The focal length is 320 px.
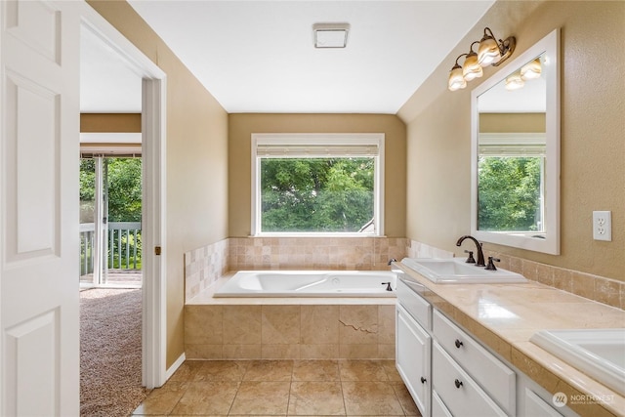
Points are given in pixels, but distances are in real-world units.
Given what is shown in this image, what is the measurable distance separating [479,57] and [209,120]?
239cm

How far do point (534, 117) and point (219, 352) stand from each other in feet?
8.67

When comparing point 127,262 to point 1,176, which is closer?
point 1,176

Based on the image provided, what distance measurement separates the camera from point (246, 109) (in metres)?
3.71

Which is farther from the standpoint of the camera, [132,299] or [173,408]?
[132,299]

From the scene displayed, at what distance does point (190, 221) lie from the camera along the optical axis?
268 cm

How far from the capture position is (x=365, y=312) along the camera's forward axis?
258 centimetres

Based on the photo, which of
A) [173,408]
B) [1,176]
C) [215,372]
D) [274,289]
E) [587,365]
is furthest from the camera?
[274,289]

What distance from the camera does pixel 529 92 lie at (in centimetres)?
163

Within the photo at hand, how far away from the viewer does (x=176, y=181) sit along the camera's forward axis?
240 cm

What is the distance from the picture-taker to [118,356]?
257cm

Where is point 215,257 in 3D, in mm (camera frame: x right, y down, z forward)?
(-1005, 505, 3314)

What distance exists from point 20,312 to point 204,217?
2.01m

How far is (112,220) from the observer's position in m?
5.01

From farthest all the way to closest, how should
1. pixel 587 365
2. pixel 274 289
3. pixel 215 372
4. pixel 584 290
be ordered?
pixel 274 289 > pixel 215 372 > pixel 584 290 > pixel 587 365

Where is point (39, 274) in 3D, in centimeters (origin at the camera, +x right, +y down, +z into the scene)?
(-94, 23, 111)

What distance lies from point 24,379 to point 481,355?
1509 mm

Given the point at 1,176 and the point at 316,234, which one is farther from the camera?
the point at 316,234

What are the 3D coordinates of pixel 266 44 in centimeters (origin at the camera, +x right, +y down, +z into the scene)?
(-32, -112, 219)

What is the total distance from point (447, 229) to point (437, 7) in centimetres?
164

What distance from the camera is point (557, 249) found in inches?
56.6

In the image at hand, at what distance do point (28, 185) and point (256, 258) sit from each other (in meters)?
2.84

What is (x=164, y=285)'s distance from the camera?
2.21 m
